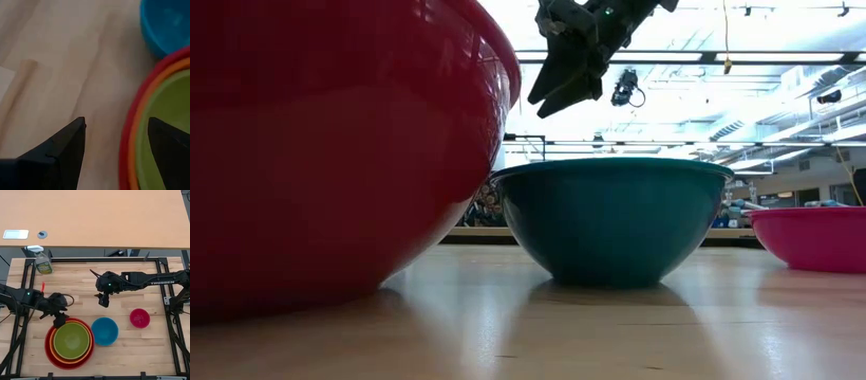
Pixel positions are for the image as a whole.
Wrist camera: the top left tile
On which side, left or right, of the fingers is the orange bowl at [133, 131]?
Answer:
right
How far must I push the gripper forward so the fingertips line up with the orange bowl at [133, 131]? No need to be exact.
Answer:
5 cm
